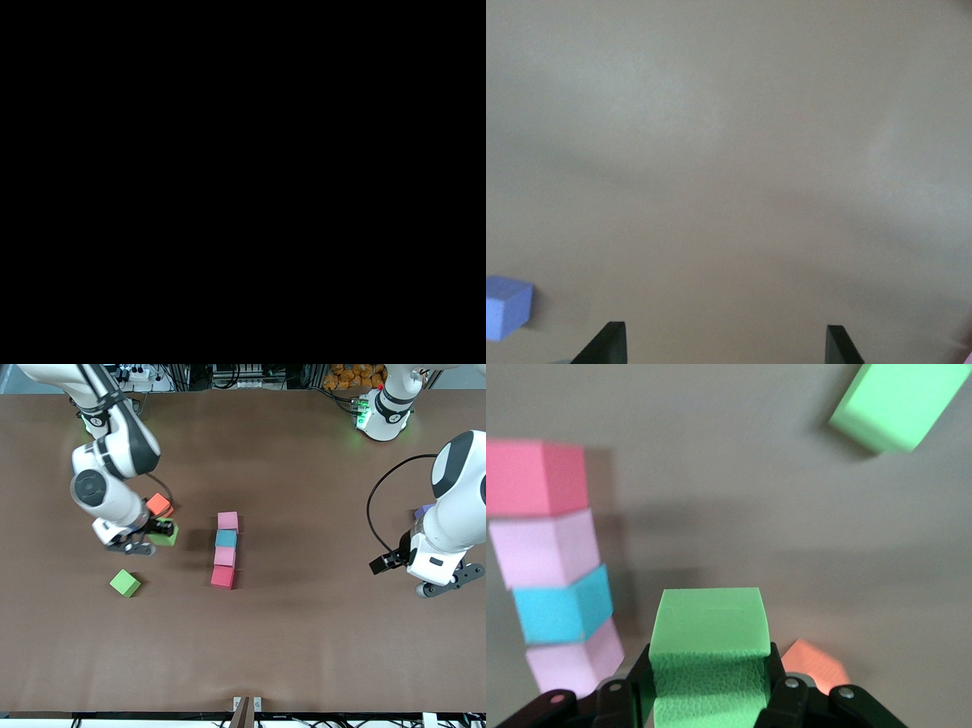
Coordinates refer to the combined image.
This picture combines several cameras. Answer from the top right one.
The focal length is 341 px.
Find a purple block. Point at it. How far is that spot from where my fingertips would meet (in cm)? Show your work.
Where the fingertips would meet: at (726, 342), depth ≈ 16.4 cm
Purple block: at (498, 306), depth ≈ 43.8 cm
Ahead = object depth − fingertip depth = 43.8 − 16.4 = 27.4 cm
Right of the fingertips ≈ -31.4 cm
Down from the fingertips ≈ 5.9 cm
Straight-line distance = √(ahead² + right² + down²) = √(27.4² + (-31.4)² + 5.9²) = 42.1 cm
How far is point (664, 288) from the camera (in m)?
0.489
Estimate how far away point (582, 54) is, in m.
0.431
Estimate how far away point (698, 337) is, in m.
0.502
